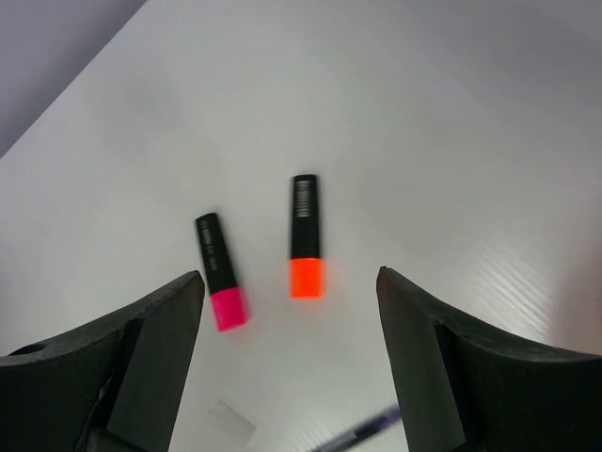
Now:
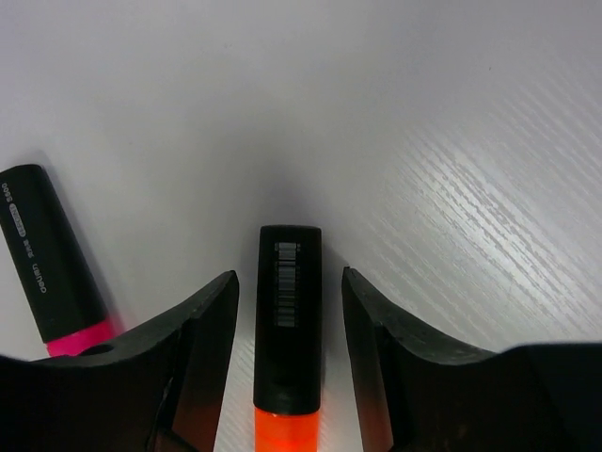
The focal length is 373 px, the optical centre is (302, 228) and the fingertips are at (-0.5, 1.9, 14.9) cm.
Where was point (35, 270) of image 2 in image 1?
[211, 259]
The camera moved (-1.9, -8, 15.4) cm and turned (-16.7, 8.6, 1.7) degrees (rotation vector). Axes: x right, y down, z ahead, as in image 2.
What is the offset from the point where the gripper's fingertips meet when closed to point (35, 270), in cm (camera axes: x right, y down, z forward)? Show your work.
Same point in image 1: (211, 259)
Lens distortion: small
With the camera's turn undone = (211, 259) rotated by (16.7, -8.6, -1.7) degrees = (146, 151)
Shift in y = 151 - 270 = -119 px
Pixels from centre = 151 - 228 = -77 px
Depth = (focal length × move down - pixels from centre × move ahead) / shift = (373 × (-8) - (-77) × 15.4) / (-119) = (-2984 - (-1185.8)) / (-119) = -1798.2 / (-119) = 15.1 cm
Right of the camera ≈ -11.0 cm
Down from the camera ≈ 1.7 cm
From the fingertips = (right, down, depth) - fingertips = (-11.0, 1.7, 15.1) - (-0.5, 1.9, 14.9) = (-10.5, -0.2, 0.2) cm
If I closed now, would that point be between the fingertips? no
